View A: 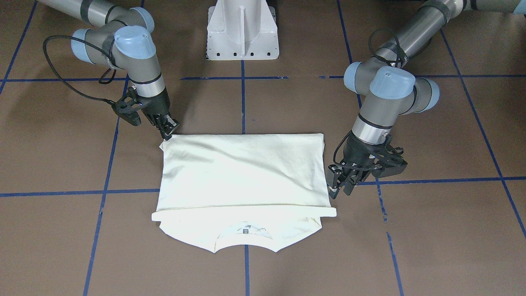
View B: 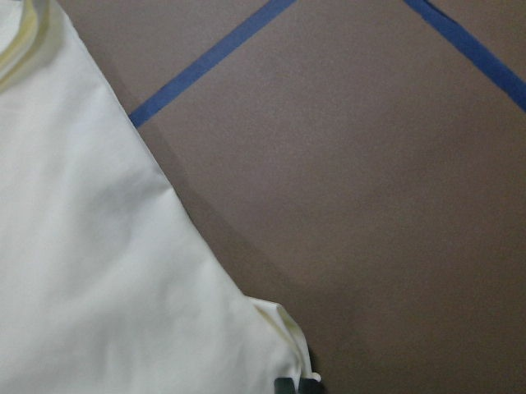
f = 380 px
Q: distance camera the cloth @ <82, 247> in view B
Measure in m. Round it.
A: 0.19m
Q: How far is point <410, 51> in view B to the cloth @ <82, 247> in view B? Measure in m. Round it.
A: 0.19m
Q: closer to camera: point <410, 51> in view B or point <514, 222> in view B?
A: point <514, 222> in view B
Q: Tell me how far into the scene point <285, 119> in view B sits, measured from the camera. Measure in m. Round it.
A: 0.19m
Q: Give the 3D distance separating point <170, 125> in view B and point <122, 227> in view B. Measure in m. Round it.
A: 0.06m
